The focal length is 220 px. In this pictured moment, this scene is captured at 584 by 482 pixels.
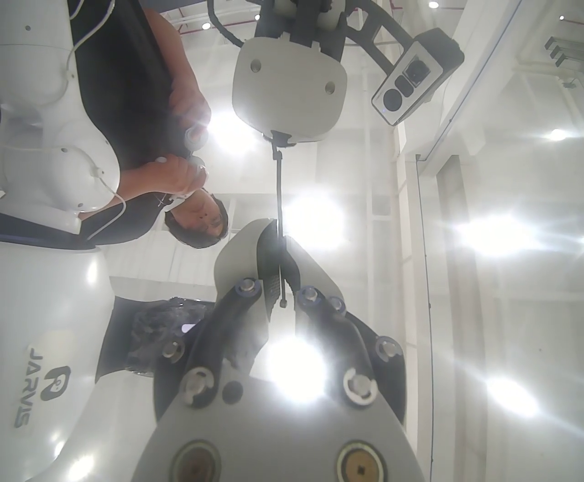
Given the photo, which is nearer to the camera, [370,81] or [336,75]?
[336,75]

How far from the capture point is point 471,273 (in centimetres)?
384.8

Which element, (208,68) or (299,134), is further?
(208,68)

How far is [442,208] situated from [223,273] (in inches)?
236.41

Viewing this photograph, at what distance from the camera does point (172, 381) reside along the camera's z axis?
6.2 cm

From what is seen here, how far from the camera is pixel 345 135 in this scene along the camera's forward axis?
560.3cm

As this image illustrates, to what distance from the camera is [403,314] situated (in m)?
4.455

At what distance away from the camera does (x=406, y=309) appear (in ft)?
14.380

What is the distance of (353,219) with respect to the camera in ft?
16.755

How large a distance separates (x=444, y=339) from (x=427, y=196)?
9.855ft

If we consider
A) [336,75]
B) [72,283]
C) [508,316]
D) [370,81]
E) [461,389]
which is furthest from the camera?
[370,81]

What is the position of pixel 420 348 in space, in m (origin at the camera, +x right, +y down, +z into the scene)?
(2.543, 1.989, 3.943)

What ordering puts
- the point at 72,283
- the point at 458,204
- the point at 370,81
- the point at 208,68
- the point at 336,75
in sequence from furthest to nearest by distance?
1. the point at 208,68
2. the point at 370,81
3. the point at 458,204
4. the point at 72,283
5. the point at 336,75

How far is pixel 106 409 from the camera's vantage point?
3437 millimetres

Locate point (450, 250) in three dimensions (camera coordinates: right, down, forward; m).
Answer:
(3.452, 0.194, 4.402)

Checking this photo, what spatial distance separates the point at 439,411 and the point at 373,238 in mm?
3438

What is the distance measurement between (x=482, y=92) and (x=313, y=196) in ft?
11.638

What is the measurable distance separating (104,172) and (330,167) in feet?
18.522

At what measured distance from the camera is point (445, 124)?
412.1 centimetres

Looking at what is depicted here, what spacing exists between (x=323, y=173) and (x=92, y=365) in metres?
5.679

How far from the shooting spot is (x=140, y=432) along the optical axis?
330.6 centimetres

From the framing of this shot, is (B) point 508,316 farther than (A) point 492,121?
No

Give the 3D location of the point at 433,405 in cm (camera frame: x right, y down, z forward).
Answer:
(267.8, 292.9, 366.8)
